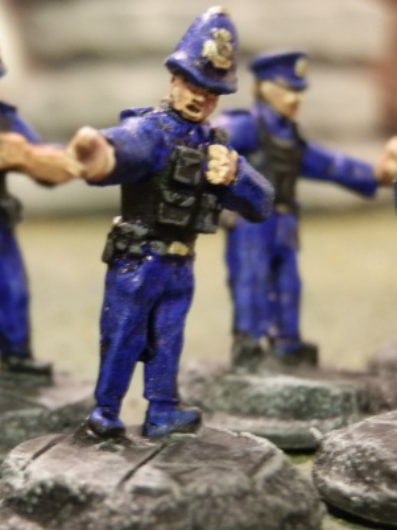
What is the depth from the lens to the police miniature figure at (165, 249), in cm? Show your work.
Edges: (198, 16), (195, 430)
Actual size parallel to the image plane ≈ 3.2 cm
Apparent size = √((198 - 195)² + (430 - 16)²) = 414 px
Focal length ≈ 1240 px
Depth = focal length × actual size / apparent size = 1240 × 3.2 / 414 = 9.6 cm
